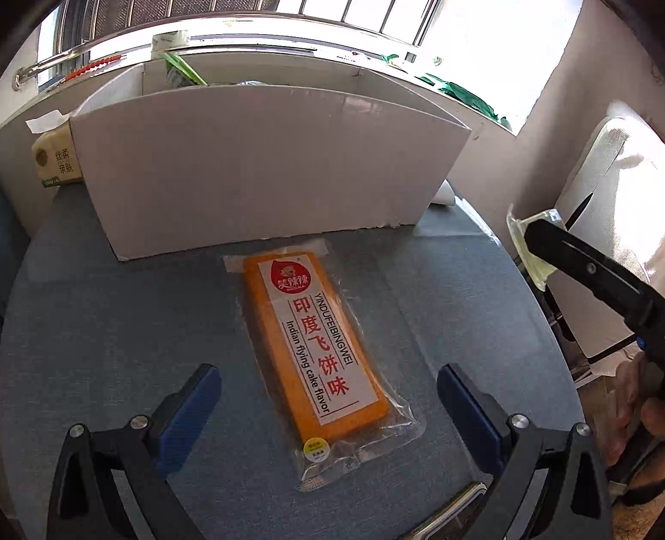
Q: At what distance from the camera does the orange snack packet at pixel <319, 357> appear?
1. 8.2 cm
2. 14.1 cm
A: 2
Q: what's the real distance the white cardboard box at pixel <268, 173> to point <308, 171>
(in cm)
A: 2.7 cm
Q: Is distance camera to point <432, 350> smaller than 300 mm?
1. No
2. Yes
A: 2
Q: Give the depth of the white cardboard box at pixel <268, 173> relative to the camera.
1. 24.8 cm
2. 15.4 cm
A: 2
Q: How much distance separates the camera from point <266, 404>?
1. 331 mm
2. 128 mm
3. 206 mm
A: 2
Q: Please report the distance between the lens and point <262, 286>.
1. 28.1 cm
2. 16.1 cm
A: 2
